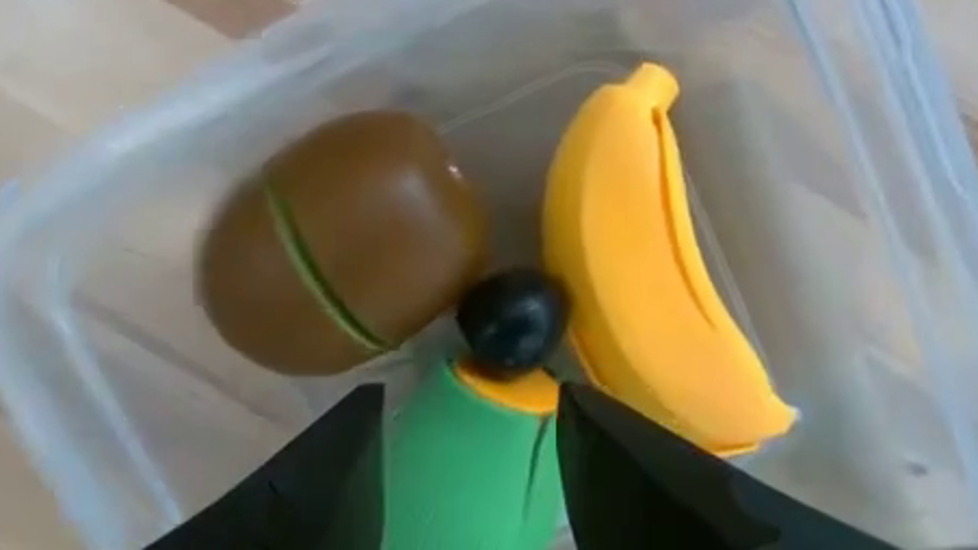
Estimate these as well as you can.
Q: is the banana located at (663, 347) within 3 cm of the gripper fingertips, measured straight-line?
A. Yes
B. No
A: B
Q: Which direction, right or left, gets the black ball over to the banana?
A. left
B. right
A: B
